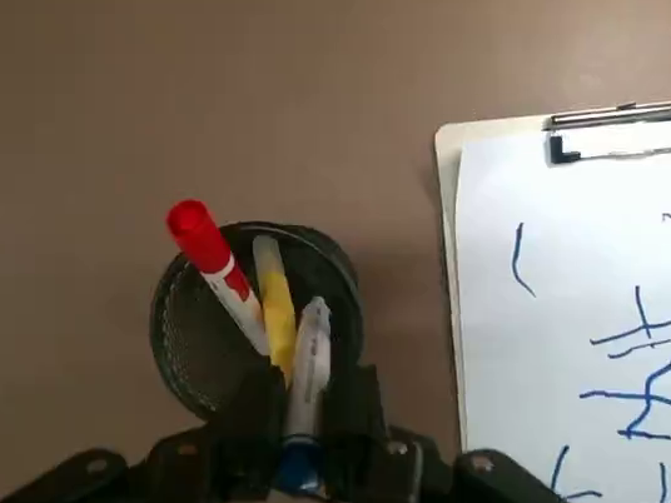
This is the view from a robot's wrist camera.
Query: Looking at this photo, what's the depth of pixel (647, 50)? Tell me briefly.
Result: Somewhere near 27.3 cm.
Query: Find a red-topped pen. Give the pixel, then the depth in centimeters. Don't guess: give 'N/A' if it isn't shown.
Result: (213, 263), 17.8 cm
